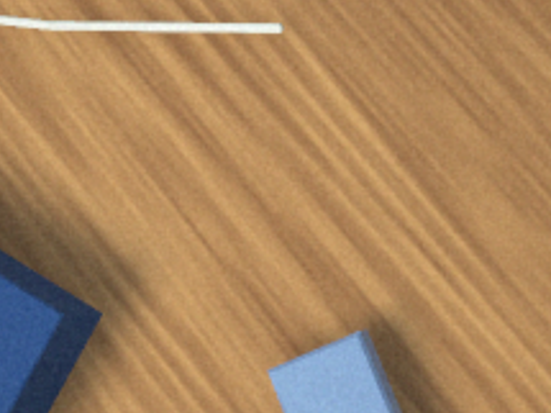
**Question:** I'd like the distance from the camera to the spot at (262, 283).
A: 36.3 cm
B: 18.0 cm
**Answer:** A

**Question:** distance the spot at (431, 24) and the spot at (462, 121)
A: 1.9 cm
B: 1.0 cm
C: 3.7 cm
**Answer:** C

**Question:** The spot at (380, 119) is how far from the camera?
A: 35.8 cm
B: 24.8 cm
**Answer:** A

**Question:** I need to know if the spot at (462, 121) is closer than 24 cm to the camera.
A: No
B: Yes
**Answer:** A

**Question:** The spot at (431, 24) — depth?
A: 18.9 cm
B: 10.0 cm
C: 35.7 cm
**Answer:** C

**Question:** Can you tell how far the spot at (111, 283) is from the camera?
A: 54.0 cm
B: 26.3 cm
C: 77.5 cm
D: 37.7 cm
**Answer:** D

